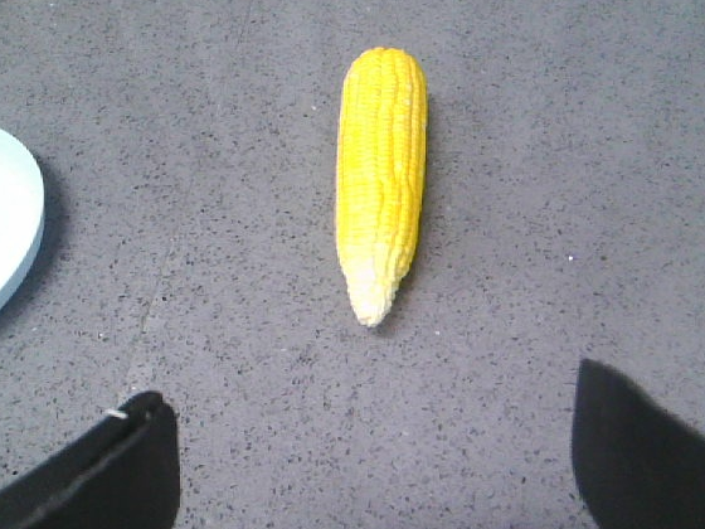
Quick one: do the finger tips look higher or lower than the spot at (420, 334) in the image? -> Lower.
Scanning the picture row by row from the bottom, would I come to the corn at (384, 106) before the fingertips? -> No.
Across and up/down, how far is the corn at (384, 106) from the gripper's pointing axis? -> Right 0.5 cm, then up 3.1 cm.
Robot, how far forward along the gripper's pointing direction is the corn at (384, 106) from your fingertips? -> Roughly 25.4 cm.
